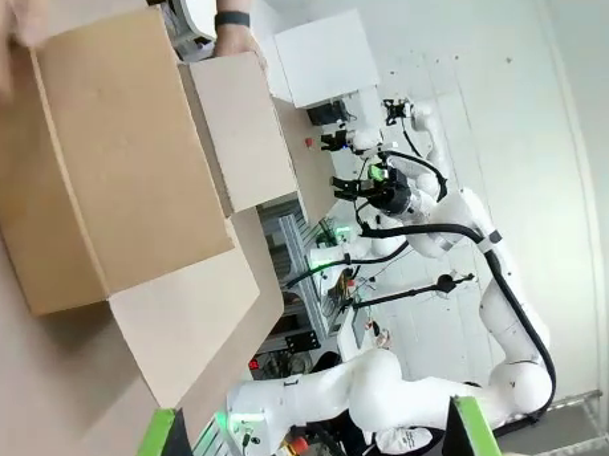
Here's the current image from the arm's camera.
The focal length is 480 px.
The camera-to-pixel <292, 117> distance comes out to 2.27 m.
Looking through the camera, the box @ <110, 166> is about 0.40 m away.
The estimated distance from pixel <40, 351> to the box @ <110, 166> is 0.20 m.
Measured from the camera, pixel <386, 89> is 3.42 m away.
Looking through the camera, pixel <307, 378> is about 1.03 m away.
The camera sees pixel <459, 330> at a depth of 3.51 m.
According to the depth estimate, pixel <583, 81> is 2.89 m from the camera.
